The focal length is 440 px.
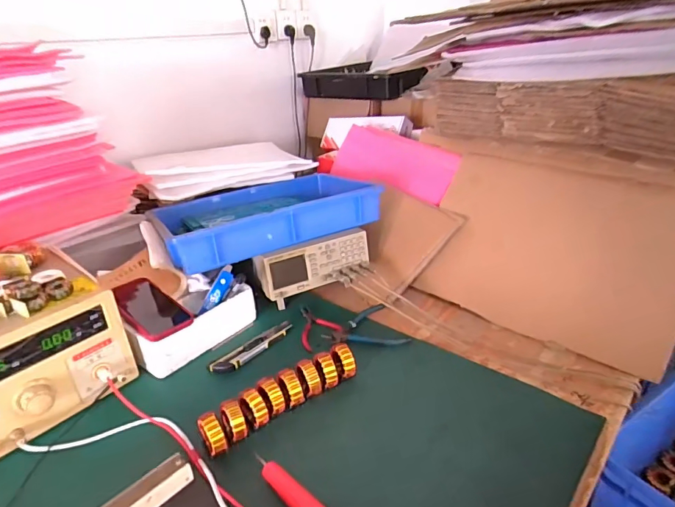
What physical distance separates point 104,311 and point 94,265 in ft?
0.878

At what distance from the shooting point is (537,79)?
0.753m

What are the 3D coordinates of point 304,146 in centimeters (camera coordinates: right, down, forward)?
(-12.1, -38.7, 159.2)

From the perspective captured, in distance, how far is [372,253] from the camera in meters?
0.959

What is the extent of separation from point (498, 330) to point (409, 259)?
0.209 metres

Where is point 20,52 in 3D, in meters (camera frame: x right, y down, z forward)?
(-0.520, -0.329, 0.725)

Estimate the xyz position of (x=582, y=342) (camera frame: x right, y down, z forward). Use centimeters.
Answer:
(70.0, 25.4, 126.2)

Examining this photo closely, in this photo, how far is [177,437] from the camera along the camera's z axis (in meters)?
0.591

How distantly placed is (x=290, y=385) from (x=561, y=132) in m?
0.630

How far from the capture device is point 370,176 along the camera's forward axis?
1.106 metres

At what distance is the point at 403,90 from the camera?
53.00 inches

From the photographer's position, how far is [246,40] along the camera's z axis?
4.314ft

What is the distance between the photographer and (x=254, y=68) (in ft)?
4.502

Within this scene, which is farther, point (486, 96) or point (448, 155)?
point (448, 155)

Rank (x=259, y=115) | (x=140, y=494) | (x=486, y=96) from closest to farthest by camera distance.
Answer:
(x=140, y=494) < (x=486, y=96) < (x=259, y=115)

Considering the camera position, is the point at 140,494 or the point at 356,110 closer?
the point at 140,494

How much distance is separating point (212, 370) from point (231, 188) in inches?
18.11

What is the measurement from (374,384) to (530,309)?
0.892 metres

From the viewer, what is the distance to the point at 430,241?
2.762 ft

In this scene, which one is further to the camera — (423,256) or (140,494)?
(423,256)

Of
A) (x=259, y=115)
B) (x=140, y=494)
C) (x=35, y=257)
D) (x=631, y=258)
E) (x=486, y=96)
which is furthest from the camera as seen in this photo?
(x=259, y=115)

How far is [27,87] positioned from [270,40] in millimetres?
818

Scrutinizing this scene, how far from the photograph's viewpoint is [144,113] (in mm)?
1126
